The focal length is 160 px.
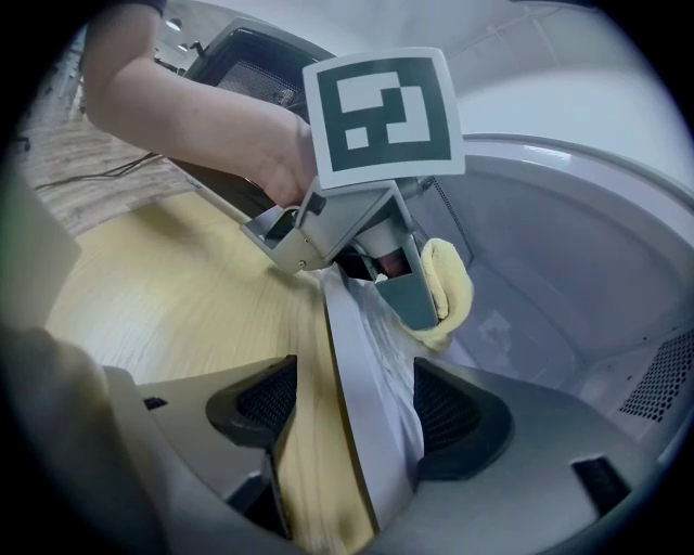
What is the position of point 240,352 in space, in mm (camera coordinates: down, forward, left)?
(50, 92, 72)

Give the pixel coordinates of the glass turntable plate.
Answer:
[368, 374]

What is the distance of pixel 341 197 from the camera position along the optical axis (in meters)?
0.084

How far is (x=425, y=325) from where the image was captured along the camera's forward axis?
137 mm

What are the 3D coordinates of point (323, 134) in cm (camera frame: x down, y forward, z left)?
(-7.2, 6.7, 1.3)

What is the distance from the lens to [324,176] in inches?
3.05

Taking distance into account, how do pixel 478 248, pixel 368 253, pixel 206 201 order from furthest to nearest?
pixel 478 248 > pixel 206 201 > pixel 368 253

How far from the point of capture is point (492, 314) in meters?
0.245

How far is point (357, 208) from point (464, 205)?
204 mm

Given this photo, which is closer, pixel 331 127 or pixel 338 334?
pixel 331 127

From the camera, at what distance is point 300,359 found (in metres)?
0.123

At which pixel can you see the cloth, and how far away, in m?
(450, 292), 0.132 m

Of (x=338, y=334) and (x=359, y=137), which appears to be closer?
(x=359, y=137)

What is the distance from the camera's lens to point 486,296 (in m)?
0.265

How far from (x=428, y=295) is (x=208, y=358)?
155mm

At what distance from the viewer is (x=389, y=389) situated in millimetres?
89

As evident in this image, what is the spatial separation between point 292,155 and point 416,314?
156mm

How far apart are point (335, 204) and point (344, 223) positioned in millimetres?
12

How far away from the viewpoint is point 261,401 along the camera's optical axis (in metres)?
0.044
